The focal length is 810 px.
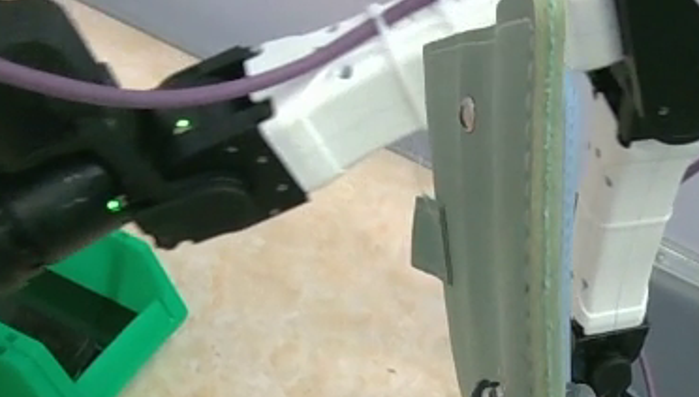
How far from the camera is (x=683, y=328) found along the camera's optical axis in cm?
82.9

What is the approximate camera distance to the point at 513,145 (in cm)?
11.0

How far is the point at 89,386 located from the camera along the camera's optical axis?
0.57 metres

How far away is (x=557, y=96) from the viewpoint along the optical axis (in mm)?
102

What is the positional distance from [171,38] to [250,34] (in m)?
0.10

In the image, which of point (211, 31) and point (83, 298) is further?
point (211, 31)

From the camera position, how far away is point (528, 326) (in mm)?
106

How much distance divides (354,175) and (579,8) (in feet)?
1.66

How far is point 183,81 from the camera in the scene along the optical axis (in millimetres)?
437

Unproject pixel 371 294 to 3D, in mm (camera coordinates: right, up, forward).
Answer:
(21, -88, 755)

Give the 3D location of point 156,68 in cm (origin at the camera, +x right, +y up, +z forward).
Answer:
(-18.6, 12.8, 91.0)

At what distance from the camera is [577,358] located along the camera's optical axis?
0.60 meters

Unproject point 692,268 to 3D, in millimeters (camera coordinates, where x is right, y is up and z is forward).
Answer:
(398, -78, 892)

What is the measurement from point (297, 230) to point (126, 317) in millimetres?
190

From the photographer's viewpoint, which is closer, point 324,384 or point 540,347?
point 540,347

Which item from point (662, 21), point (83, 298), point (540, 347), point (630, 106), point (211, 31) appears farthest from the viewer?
point (211, 31)

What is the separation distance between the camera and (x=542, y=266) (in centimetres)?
10.5

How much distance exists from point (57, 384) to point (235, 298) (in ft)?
0.61

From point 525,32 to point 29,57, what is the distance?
12.34 inches

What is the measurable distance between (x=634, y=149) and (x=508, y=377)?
14.23 inches

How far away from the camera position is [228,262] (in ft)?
2.43

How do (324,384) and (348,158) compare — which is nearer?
(348,158)

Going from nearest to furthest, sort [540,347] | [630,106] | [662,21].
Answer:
[540,347], [662,21], [630,106]
